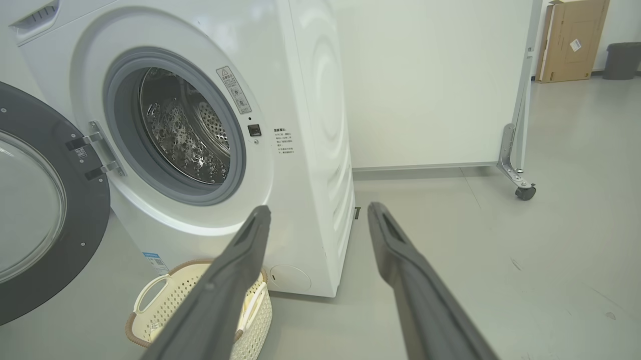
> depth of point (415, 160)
Around 1083 millimetres
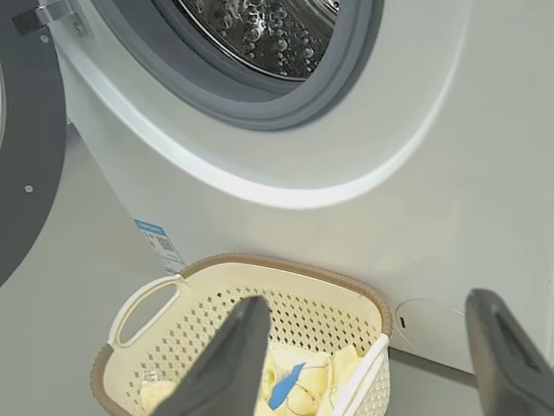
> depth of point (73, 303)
Around 885 millimetres
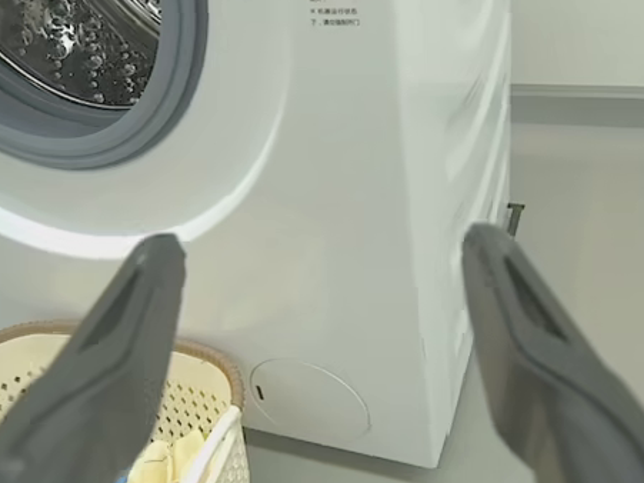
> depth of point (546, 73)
Around 1045 millimetres
